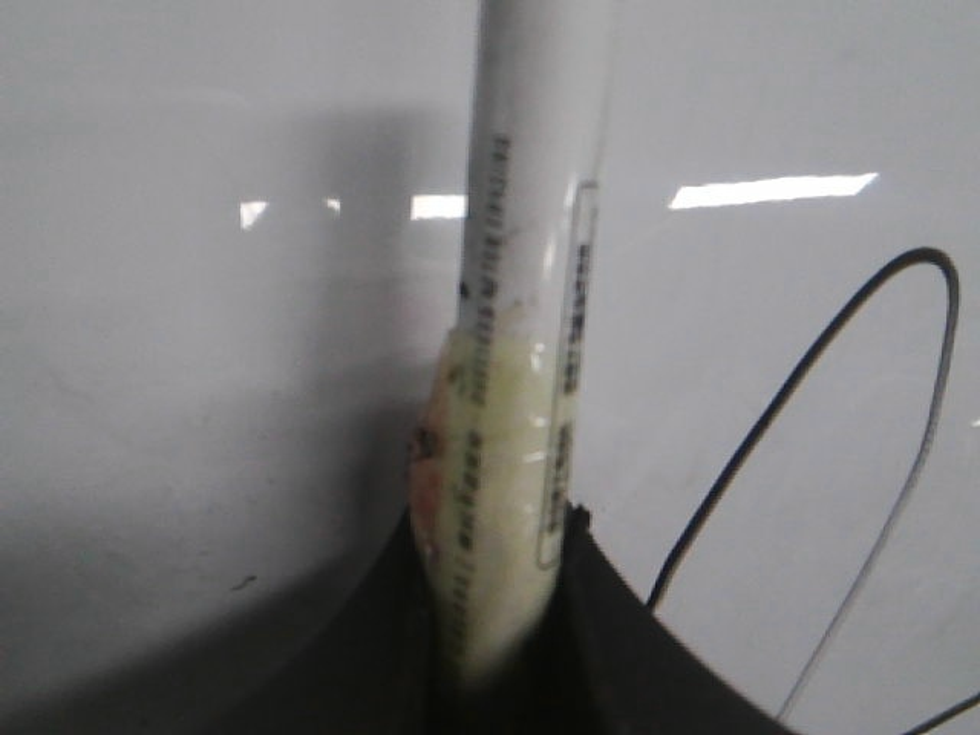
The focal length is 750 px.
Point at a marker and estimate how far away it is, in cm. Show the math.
Position in the image: (521, 352)
Opposite edges: (451, 333), (582, 346)
Size in the image = sqrt((582 - 451)^2 + (346 - 333)^2) = 132 px
Physical size: about 1.4 cm
Distance = focal length * physical size / size in the image = 750 * 1.4 / 132 = 8.0 cm
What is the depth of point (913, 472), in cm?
16.7
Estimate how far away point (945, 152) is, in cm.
14.8
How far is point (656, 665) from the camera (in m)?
0.072
